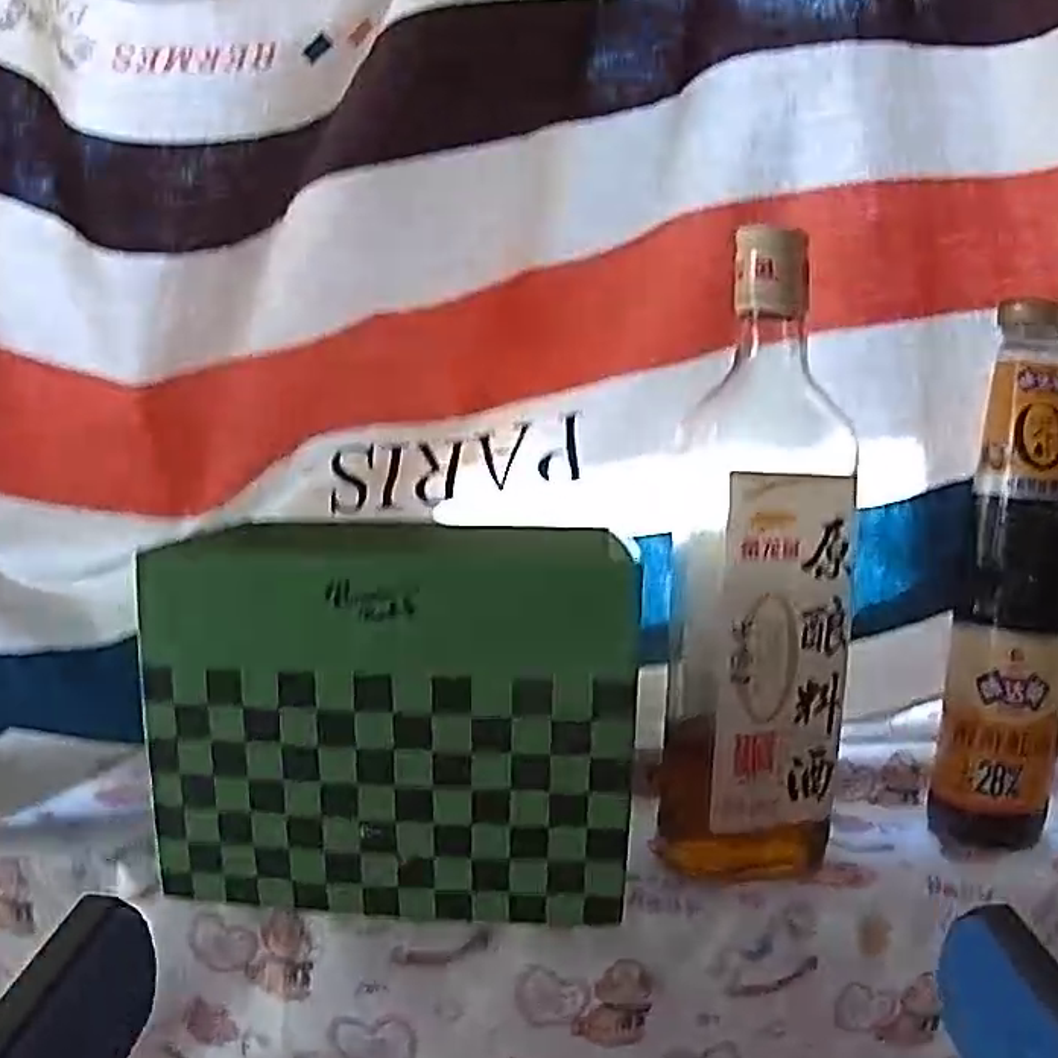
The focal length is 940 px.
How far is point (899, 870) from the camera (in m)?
0.364
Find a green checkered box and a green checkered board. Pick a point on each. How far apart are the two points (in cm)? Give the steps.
Green checkered box: pixel (388, 721), depth ~ 30.8 cm
Green checkered board: pixel (303, 789), depth ~ 31.4 cm
Offset in the image plane ~ 4.0 cm
Depth offset = 31.4 - 30.8 = 0.6 cm
Distance = sqrt(offset in the image plane**2 + depth offset**2) = sqrt(4.0**2 + 0.6**2) = 4.0 cm
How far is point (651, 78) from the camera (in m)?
0.370
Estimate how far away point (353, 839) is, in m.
0.318
